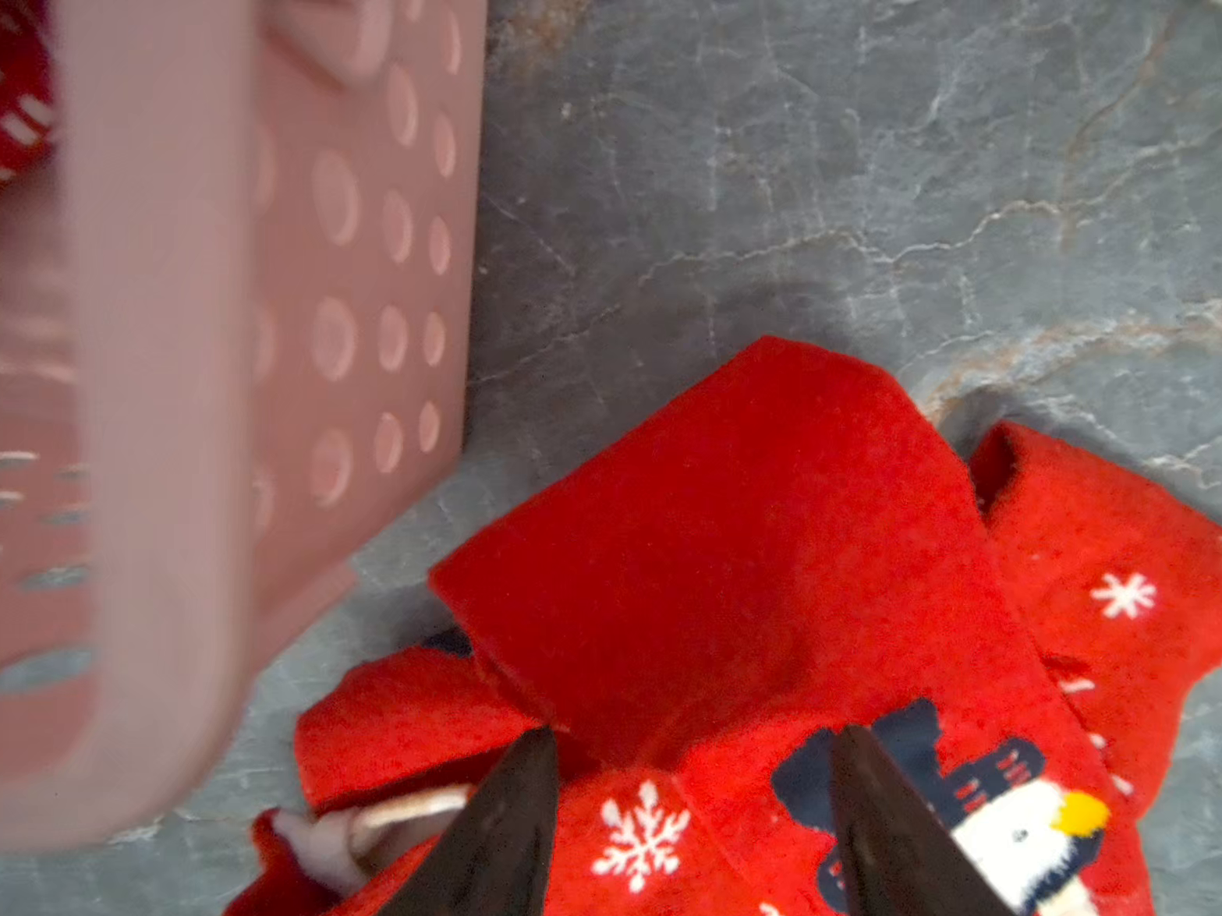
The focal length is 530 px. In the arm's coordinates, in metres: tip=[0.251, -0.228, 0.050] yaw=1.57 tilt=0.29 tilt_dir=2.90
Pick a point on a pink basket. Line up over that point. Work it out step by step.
Pink basket: at (201, 300)
Where the gripper would land: (673, 645)
Error right in the picture: about -0.033 m
Error up in the picture: about 0.071 m
Picture right, in the arm's axes = (cos(yaw), sin(yaw)) = (cos(1.57), sin(1.57)) = (0.001, 1.000)
Picture up, in the arm's axes = (-sin(yaw), cos(yaw)) = (-1.000, 0.001)
Move = error right * picture right + error up * picture up = -0.033 * (0.001, 1.000) + 0.071 * (-1.000, 0.001) = (-0.071, -0.033) m
Target = tip + move = (0.251, -0.228) + (-0.071, -0.033) = (0.180, -0.261) m
Distance to move = sqrt((-0.071)^2 + (-0.033)^2) = 0.078 m
Lined up to begin with (within 0.02 m)? 0.078 >= 0.02, so no
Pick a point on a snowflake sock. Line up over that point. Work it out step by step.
Snowflake sock: at (1142, 592)
Where the gripper would land: (673, 645)
Error right in the picture: about 0.101 m
Error up in the picture: about 0.018 m
Picture right, in the arm's axes = (cos(yaw), sin(yaw)) = (cos(1.57), sin(1.57)) = (0.001, 1.000)
Picture up, in the arm's axes = (-sin(yaw), cos(yaw)) = (-1.000, 0.001)
Move = error right * picture right + error up * picture up = 0.101 * (0.001, 1.000) + 0.018 * (-1.000, 0.001) = (-0.018, 0.101) m
Target = tip + move = (0.251, -0.228) + (-0.018, 0.101) = (0.233, -0.127) m
Distance to move = sqrt((-0.018)^2 + 0.101^2) = 0.103 m
Lined up to begin with (within 0.02 m)? 0.103 >= 0.02, so no
